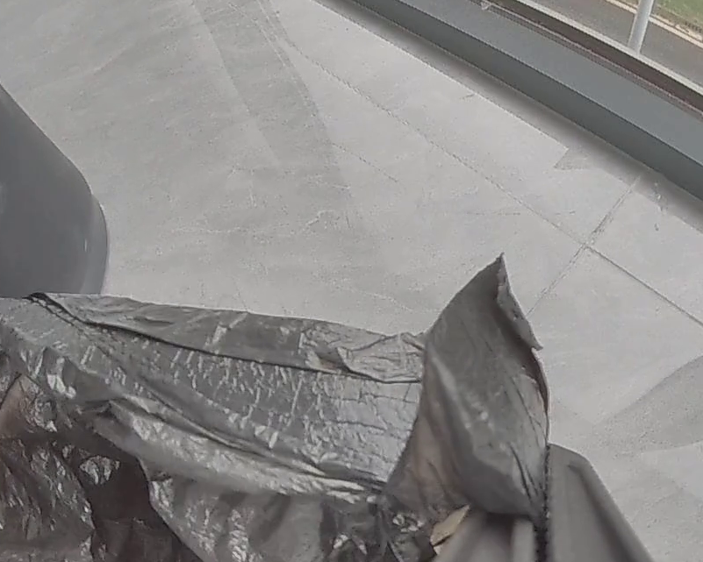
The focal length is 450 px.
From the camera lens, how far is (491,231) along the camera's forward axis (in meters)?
0.430

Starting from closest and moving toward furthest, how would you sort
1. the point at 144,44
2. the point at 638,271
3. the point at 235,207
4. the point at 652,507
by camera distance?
the point at 652,507 → the point at 638,271 → the point at 235,207 → the point at 144,44

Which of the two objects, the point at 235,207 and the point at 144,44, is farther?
the point at 144,44

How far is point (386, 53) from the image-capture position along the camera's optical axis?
574mm

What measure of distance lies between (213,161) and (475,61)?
346 millimetres

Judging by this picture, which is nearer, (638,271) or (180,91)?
(638,271)

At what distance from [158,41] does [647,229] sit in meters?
0.808

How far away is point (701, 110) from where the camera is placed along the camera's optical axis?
359mm

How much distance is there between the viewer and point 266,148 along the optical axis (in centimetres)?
55.7

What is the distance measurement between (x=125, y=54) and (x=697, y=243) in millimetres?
911

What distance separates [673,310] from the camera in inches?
13.48

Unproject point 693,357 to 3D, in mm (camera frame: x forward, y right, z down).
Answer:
(322, 290, 78)

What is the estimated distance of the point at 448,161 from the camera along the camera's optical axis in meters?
0.477

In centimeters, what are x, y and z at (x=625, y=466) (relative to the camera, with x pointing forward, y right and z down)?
(31.3, 20.7, 16.0)

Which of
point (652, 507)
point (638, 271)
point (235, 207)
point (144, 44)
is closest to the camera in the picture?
point (652, 507)

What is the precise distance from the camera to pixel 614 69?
41.2cm

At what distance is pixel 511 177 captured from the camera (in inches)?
17.56

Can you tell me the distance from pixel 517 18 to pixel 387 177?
0.261 meters

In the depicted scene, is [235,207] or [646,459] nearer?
[646,459]

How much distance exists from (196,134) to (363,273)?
1.053ft

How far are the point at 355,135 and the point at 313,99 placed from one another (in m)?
0.092

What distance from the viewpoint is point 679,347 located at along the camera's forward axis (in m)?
0.329

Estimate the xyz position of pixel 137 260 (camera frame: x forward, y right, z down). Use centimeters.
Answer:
(54.2, -24.9, -1.8)
